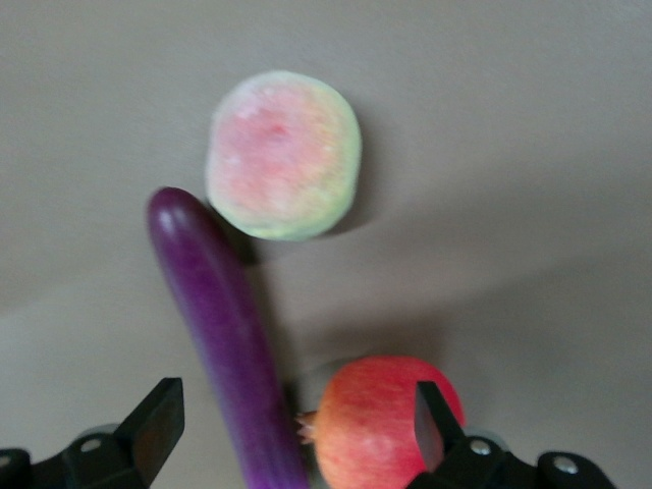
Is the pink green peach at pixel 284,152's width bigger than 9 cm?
no
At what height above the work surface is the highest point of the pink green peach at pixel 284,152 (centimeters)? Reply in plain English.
Measured up from the work surface, the highest point of the pink green peach at pixel 284,152 is at 6.8 cm.
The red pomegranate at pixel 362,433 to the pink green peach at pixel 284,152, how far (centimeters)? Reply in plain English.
Measured point to point, the red pomegranate at pixel 362,433 and the pink green peach at pixel 284,152 are 12.7 cm apart.
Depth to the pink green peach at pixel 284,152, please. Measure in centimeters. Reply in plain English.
The pink green peach at pixel 284,152 is at a depth of 15.9 cm.
